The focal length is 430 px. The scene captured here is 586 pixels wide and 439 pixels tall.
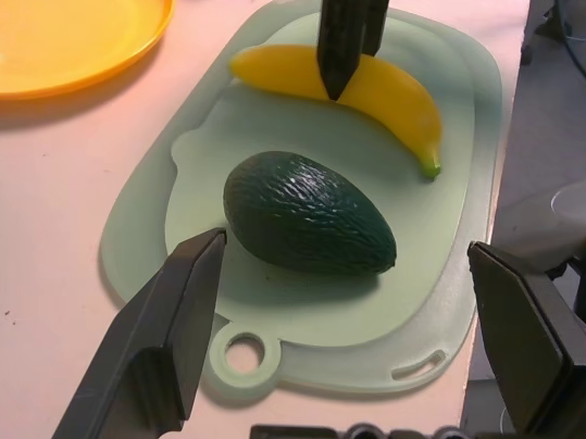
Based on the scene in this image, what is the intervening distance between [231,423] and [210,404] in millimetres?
13

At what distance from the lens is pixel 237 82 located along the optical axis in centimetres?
32.1

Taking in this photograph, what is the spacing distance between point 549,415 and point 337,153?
8.64 inches

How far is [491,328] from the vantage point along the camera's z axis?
0.105 meters

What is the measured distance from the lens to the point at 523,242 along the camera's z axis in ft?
1.514

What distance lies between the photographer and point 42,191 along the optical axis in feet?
0.875

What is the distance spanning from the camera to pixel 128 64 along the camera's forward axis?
315 millimetres

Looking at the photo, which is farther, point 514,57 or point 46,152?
point 514,57

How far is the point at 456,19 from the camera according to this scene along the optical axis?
372 millimetres

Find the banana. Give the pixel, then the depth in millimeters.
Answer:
[400, 108], 277 millimeters

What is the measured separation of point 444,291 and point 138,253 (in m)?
0.170

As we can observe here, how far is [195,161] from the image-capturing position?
27.8 cm

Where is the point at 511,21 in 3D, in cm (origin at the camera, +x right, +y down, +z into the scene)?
(19.5, -17.8, 37.4)

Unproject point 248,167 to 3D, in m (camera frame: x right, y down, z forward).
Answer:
(-0.022, -0.025, 0.210)

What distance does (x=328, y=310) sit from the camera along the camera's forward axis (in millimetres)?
221

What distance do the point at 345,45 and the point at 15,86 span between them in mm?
231

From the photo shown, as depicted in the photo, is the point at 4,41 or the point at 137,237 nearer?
the point at 137,237

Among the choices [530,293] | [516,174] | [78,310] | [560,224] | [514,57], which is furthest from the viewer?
[516,174]
